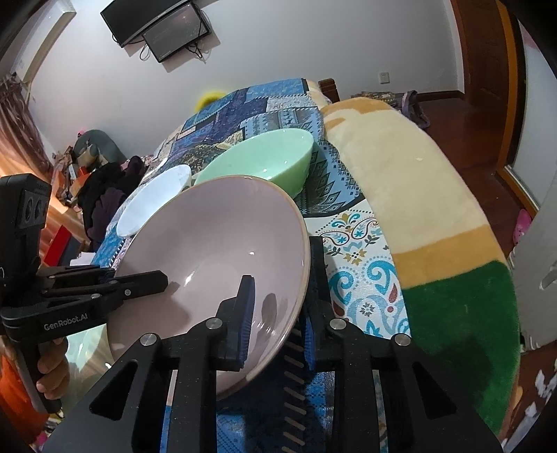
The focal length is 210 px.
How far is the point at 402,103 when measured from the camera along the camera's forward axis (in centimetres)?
92.4

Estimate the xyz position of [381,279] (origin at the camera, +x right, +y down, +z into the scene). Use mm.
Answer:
(68, 29, 119)

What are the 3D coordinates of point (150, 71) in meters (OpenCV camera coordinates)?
(-0.850, -1.115, 1.002)

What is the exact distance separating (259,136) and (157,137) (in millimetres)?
1568

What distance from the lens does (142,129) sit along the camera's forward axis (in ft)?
4.392

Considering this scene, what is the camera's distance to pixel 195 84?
1.156 meters

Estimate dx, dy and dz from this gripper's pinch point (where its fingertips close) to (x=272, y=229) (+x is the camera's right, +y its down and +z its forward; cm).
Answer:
(-0.1, -3.8, 1.0)

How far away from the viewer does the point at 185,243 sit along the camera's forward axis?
0.176 metres

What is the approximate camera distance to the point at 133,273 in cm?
15.5

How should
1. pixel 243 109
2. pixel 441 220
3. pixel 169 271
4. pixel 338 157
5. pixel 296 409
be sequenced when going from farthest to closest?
pixel 243 109 → pixel 338 157 → pixel 169 271 → pixel 441 220 → pixel 296 409

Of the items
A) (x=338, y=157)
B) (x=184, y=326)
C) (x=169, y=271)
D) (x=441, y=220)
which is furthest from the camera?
(x=338, y=157)

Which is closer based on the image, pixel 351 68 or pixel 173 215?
pixel 173 215

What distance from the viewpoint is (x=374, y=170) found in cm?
17.3

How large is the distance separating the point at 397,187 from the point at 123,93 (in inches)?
71.83

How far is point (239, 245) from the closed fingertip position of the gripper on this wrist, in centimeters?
4.9

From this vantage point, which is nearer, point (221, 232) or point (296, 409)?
point (296, 409)

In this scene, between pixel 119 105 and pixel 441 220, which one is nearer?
pixel 441 220

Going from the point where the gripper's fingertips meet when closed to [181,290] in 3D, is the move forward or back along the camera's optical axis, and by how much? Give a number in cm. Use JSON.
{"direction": "forward", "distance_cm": 3.5}

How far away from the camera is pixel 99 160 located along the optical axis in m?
1.266

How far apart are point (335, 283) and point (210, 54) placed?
1.533 m

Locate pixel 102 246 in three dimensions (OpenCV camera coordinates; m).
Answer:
(-0.424, 0.037, 0.416)

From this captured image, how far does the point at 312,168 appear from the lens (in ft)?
0.774

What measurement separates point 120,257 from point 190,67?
4.522 feet

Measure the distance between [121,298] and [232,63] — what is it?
4.923ft

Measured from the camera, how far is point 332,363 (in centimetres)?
6.5

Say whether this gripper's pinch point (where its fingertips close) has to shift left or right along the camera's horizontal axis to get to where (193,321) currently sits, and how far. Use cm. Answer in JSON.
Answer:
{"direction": "left", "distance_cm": 6.1}

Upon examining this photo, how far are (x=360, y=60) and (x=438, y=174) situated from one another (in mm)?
1549
